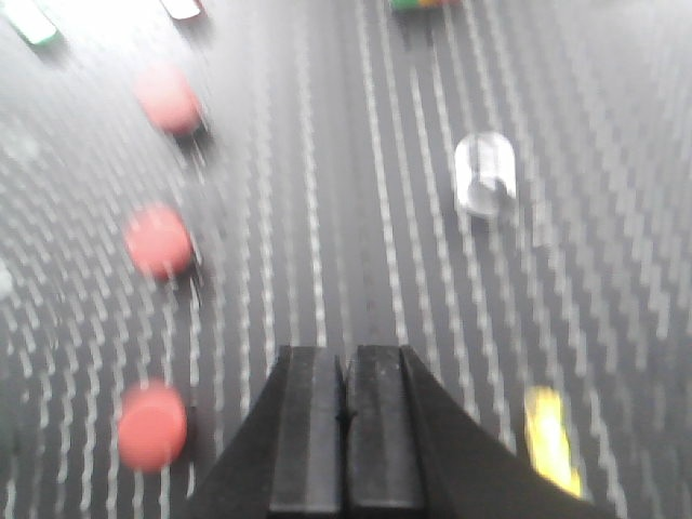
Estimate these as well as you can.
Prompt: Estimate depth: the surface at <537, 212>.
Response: ~34.6 centimetres

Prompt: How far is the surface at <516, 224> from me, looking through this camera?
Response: ~34.5 centimetres

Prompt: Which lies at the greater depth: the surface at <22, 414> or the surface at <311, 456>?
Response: the surface at <22, 414>

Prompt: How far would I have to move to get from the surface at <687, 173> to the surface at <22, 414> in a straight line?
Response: ~45.3 centimetres

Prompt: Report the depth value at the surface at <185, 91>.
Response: ~39.7 centimetres

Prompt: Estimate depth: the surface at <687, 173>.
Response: ~34.4 centimetres

